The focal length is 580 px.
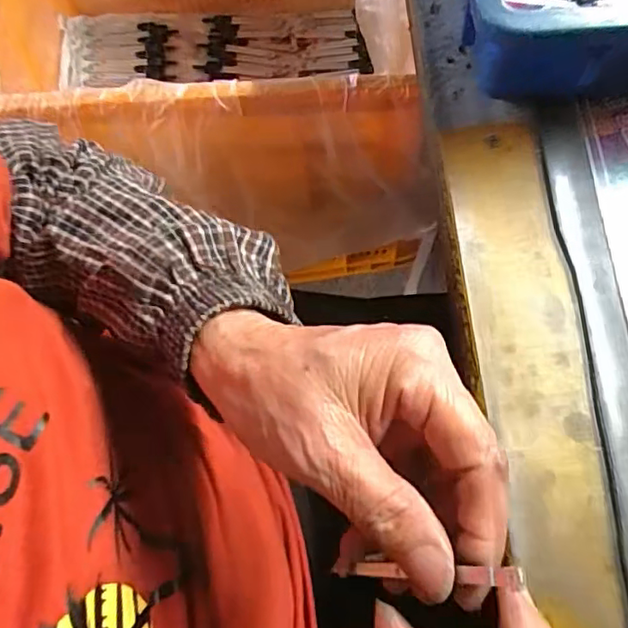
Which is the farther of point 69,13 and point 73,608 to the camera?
point 69,13

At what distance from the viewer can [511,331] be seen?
0.291 metres

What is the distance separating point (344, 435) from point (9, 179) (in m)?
0.224

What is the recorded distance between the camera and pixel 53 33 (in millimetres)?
769

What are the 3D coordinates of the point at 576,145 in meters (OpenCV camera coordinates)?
(0.152, -0.097, 0.319)

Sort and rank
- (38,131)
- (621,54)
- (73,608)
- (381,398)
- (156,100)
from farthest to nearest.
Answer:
(156,100) > (38,131) > (621,54) > (73,608) > (381,398)

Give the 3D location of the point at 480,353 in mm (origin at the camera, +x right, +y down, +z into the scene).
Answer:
(85, 20, 291)

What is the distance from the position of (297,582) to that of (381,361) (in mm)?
238

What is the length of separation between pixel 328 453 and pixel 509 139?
8.99 inches

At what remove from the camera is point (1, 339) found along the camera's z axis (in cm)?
23.6

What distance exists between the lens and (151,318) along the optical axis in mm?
244

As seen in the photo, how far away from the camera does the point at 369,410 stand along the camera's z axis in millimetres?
194

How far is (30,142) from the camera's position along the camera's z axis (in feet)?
1.045

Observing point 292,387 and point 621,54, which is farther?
point 621,54

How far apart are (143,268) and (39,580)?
0.390ft

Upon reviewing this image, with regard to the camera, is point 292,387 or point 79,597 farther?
point 79,597

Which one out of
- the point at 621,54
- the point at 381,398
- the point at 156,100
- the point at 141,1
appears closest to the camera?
the point at 381,398

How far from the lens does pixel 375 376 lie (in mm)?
191

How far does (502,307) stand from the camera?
29.5 cm

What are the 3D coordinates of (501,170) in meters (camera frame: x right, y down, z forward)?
(0.107, -0.082, 0.320)

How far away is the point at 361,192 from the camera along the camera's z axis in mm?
646

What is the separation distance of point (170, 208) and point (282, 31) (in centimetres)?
63.6

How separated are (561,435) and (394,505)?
0.128m
